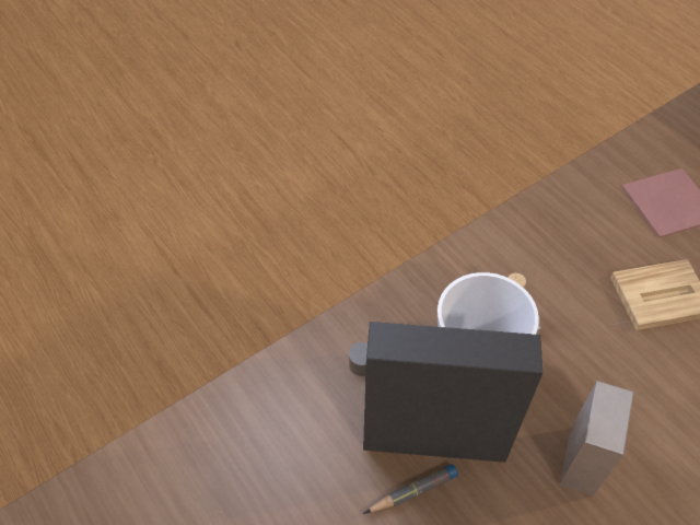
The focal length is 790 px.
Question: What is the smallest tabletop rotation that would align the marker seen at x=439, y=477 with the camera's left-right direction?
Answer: 25°

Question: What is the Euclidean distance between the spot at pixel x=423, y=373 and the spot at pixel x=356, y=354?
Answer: 164 mm

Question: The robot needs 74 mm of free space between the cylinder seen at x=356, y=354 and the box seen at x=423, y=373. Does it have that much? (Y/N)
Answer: N

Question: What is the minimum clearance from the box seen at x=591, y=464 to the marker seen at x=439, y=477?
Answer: 87 mm

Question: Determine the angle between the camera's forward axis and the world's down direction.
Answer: 36°

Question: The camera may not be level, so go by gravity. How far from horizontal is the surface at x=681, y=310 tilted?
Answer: 1°

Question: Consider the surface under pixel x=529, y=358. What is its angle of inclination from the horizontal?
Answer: 0°

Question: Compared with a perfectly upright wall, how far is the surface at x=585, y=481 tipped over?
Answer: 0°

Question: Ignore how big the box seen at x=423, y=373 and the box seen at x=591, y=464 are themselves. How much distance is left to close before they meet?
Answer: 48 mm

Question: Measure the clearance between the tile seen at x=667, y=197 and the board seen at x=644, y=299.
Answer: 38 mm

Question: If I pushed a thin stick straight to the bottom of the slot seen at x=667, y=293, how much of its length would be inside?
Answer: 8 mm

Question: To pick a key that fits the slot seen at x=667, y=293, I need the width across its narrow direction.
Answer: 10 mm

